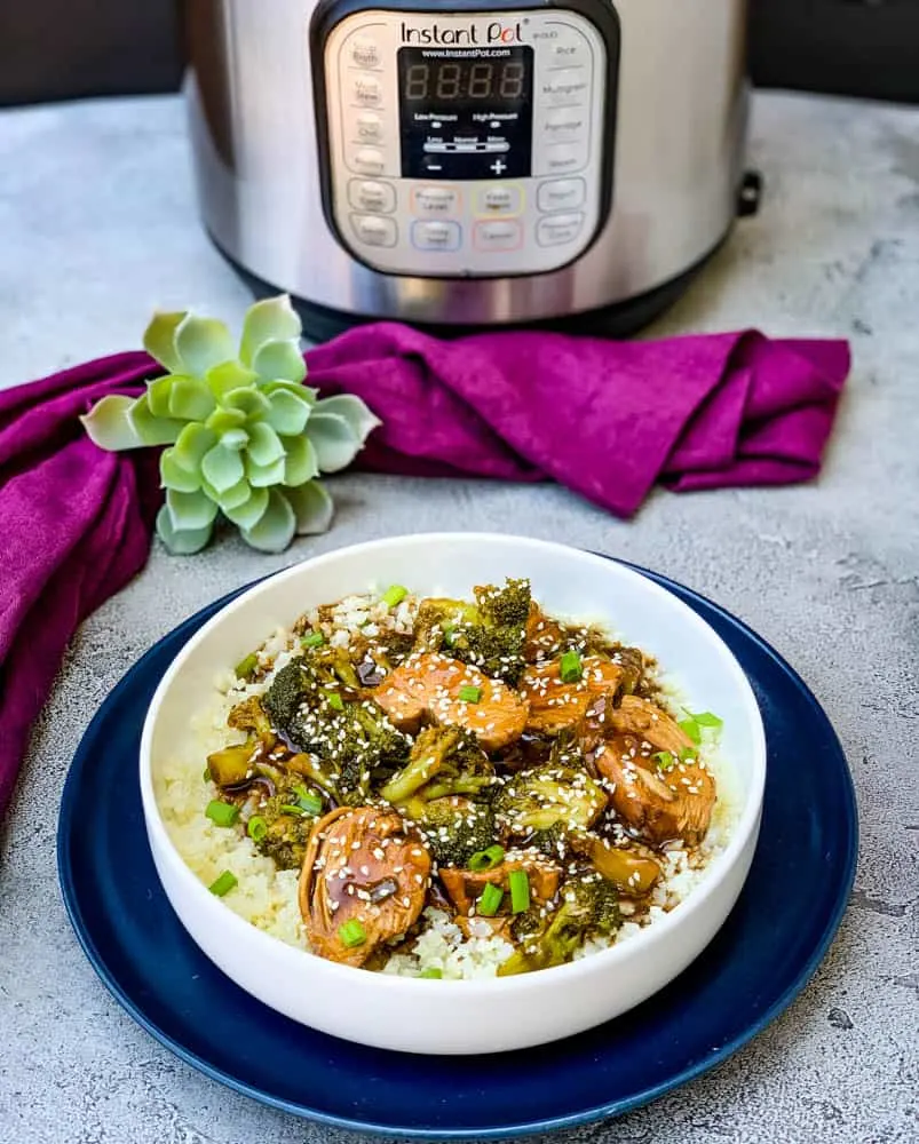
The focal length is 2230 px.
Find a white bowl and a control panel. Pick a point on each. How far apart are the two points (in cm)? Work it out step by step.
White bowl: at (502, 995), depth: about 76.9 cm
Control panel: at (467, 140), depth: about 106.5 cm
Gap across the image: about 35.2 cm
Depth gap = 106.5 - 76.9 = 29.6 cm
Straight-line distance = sqrt(gap across the image^2 + depth gap^2) = sqrt(35.2^2 + 29.6^2) = 46.0 cm
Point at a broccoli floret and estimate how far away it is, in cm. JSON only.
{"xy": [565, 926], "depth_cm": 81.2}
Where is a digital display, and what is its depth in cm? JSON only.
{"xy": [466, 112], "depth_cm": 105.7}
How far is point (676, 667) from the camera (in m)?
0.930
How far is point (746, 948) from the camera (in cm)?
83.4
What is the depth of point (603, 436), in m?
1.109
